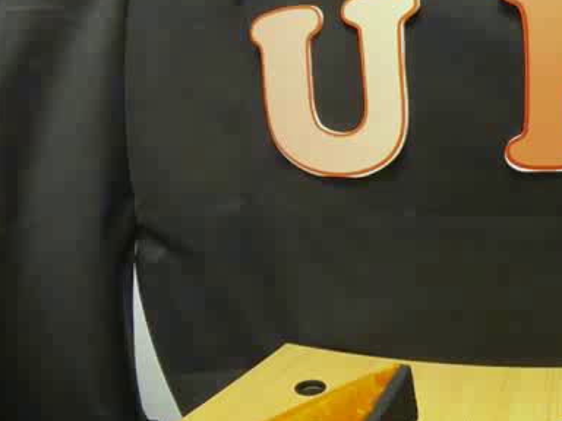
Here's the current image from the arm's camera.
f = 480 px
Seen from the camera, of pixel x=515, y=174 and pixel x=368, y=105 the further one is pixel x=368, y=105.
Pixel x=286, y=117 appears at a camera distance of 30.7 inches.
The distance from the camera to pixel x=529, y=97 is 21.0 inches.
